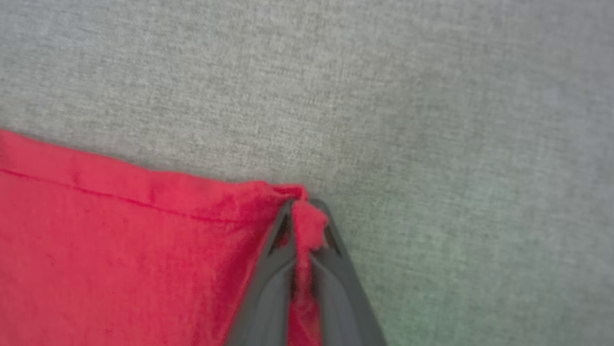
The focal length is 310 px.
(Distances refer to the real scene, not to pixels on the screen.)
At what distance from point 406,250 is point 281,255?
0.143 ft

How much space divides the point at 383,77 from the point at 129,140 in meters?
0.085

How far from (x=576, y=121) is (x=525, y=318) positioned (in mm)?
67

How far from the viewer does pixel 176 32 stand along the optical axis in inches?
4.06

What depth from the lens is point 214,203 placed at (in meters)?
0.095

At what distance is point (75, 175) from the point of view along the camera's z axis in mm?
94

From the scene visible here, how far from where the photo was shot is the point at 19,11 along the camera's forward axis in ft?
0.340

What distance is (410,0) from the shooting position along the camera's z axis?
0.348 ft

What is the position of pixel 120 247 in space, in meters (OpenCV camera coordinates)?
(-0.059, 0.023, 0.094)

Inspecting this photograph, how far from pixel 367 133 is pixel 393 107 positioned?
1.2cm

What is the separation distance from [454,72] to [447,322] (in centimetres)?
8.1

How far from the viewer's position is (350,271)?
0.241 ft

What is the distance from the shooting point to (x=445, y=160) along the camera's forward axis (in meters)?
0.101

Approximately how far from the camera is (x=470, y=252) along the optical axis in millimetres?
99

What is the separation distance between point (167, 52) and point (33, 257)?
7.9cm

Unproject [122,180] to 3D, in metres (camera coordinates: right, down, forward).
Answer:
(-0.057, 0.002, 0.094)

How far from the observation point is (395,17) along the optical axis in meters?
0.105

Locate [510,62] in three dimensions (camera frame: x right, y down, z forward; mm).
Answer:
(67, -36, 104)
